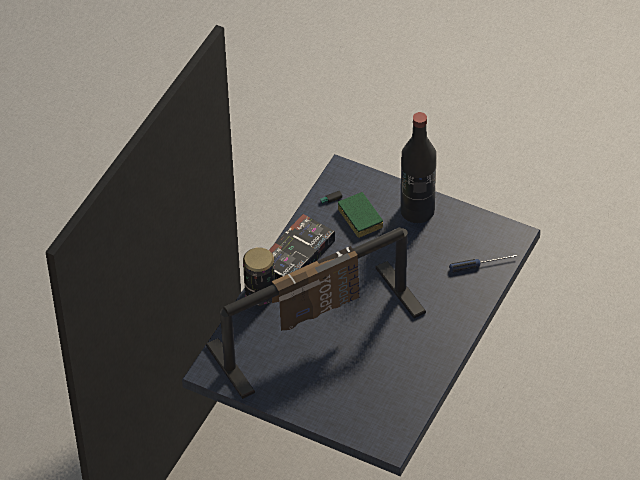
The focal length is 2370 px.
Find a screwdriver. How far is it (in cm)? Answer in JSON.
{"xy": [470, 264], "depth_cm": 510.2}
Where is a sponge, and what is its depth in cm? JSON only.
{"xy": [360, 214], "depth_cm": 518.6}
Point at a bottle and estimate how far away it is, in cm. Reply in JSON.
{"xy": [418, 174], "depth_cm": 507.7}
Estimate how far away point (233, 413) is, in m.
6.04
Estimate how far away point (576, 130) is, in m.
6.64
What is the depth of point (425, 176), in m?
5.08
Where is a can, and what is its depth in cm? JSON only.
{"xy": [258, 271], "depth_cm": 496.7}
